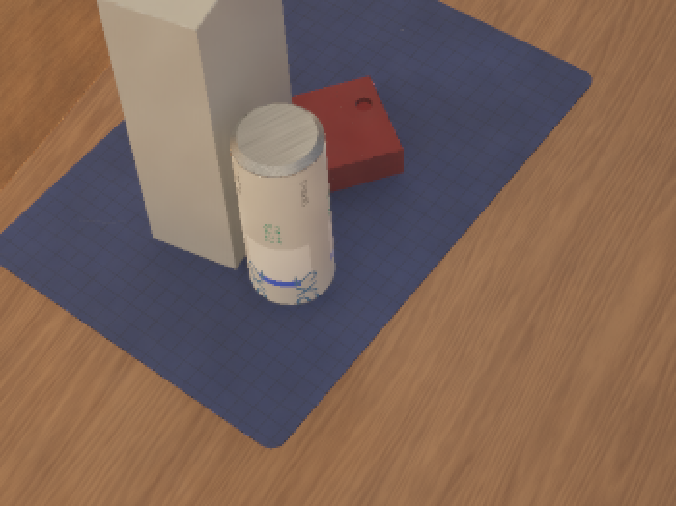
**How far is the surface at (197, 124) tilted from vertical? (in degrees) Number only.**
0

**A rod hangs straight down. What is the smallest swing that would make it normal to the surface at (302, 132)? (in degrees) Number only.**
0

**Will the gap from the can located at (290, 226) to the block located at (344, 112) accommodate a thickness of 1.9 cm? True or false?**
True

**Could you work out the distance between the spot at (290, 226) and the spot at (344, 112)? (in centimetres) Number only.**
15.2

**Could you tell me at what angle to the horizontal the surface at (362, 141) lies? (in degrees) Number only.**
0

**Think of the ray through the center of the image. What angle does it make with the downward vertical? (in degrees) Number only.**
36

